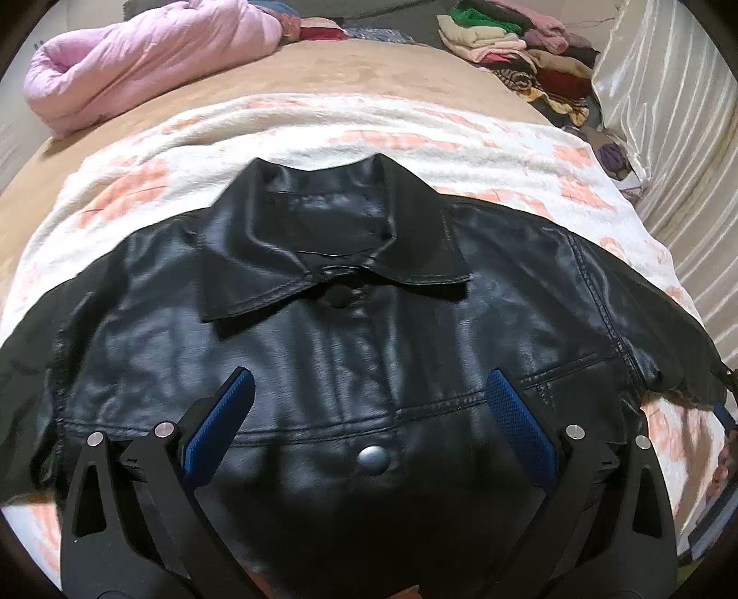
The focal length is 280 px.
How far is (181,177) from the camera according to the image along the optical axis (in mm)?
236

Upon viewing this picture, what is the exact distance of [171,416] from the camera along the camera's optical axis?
0.125m

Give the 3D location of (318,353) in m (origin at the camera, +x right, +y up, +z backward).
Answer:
(-0.029, -0.034, -0.162)

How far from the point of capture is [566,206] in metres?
0.305

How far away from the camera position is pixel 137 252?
0.533 feet

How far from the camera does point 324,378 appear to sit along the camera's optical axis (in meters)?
0.155

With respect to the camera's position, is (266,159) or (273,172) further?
(266,159)

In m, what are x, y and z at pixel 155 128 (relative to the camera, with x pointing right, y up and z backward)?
(-0.347, 0.270, -0.302)

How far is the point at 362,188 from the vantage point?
244 millimetres

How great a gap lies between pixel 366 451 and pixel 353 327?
0.075 m

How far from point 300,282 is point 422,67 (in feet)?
2.972

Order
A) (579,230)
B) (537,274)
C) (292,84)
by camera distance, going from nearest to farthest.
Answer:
(537,274), (579,230), (292,84)

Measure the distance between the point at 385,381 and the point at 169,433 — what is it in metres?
0.120

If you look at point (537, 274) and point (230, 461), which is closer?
point (230, 461)

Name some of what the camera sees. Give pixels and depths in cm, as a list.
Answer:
- black leather jacket [350, 331]: 17.2 cm

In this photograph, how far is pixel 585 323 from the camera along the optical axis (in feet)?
0.614

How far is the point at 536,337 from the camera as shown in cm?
18.1

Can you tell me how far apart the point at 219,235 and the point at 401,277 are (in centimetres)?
13.1
